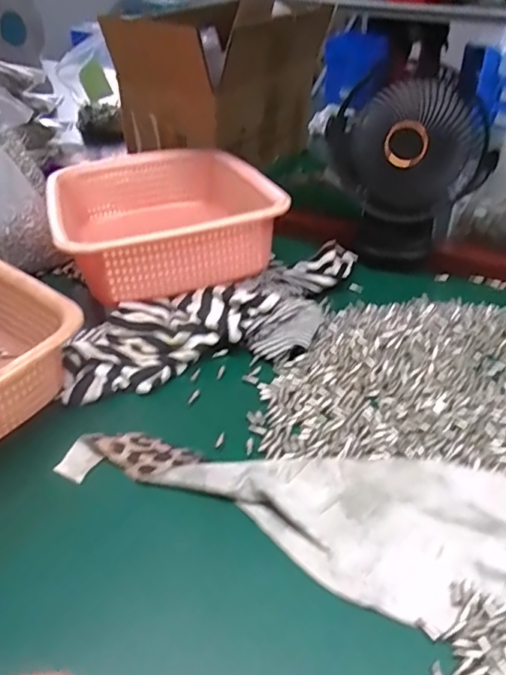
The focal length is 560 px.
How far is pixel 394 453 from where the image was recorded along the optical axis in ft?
1.28

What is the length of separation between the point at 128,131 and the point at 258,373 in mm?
492

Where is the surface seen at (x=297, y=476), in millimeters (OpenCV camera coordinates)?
(31, 96, 387)

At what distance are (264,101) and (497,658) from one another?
28.32 inches

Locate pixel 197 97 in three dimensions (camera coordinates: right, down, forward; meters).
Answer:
(-0.073, -0.314, 0.734)

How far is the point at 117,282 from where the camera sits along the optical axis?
1.639ft

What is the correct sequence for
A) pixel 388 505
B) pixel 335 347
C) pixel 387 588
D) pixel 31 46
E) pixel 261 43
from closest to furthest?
1. pixel 387 588
2. pixel 388 505
3. pixel 335 347
4. pixel 261 43
5. pixel 31 46

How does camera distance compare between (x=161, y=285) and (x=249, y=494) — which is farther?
(x=161, y=285)

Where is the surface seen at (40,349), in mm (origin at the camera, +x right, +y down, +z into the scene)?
(-145, 8, 384)

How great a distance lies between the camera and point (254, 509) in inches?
14.43

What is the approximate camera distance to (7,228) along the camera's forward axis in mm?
561

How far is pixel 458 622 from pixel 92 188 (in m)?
0.60

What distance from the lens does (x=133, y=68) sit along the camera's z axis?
751mm

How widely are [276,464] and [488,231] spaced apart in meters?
0.40

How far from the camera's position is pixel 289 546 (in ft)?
1.14

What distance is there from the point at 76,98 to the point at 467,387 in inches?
36.10

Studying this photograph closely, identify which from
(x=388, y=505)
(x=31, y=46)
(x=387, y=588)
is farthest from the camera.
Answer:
(x=31, y=46)

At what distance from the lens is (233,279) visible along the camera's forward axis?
0.54 meters

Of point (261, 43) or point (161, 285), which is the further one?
point (261, 43)

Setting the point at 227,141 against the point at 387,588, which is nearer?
the point at 387,588

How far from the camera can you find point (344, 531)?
356 millimetres

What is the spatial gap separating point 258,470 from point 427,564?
12.1cm

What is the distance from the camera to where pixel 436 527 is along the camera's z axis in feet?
1.16
